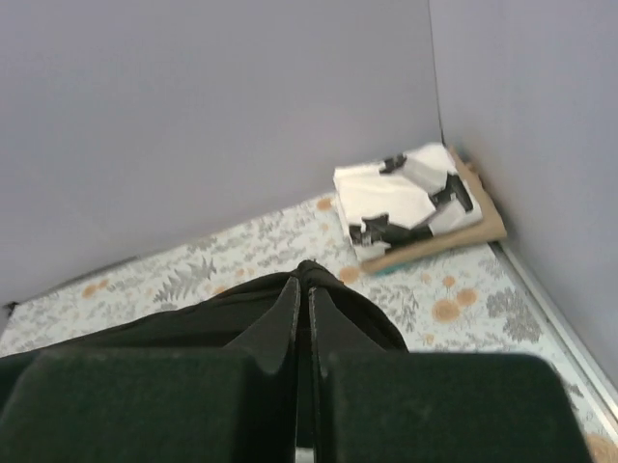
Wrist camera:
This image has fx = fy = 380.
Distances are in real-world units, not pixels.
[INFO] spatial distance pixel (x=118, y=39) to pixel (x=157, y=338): 62.0 cm
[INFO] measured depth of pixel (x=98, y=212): 84.3 cm
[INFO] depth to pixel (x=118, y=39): 61.0 cm
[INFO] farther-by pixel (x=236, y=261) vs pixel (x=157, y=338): 63.7 cm
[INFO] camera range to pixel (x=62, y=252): 90.7 cm
